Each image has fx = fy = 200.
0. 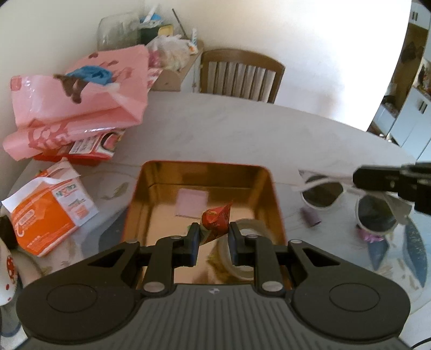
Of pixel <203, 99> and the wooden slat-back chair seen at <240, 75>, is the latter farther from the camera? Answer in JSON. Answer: {"result": true}
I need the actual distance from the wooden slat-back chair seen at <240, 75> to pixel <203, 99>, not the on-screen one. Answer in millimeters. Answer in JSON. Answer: {"result_mm": 631}
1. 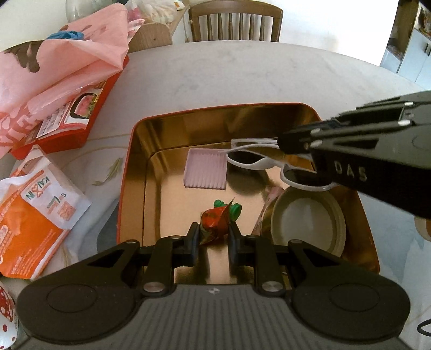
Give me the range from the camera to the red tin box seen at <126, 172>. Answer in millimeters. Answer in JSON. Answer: {"result_mm": 152}
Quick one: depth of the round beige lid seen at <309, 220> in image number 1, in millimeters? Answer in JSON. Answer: {"result_mm": 147}
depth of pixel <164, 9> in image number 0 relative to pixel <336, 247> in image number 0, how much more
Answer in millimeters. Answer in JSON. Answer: {"result_mm": 489}
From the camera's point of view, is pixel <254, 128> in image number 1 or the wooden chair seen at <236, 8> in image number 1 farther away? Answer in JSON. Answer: {"result": "wooden chair seen at <236, 8> in image number 1"}
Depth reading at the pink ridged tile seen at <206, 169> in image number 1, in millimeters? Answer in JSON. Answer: {"result_mm": 204}
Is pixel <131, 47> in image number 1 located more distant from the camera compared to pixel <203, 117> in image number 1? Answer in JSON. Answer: {"result": true}
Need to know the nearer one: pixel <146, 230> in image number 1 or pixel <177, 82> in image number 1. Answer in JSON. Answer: {"result": "pixel <146, 230> in image number 1"}
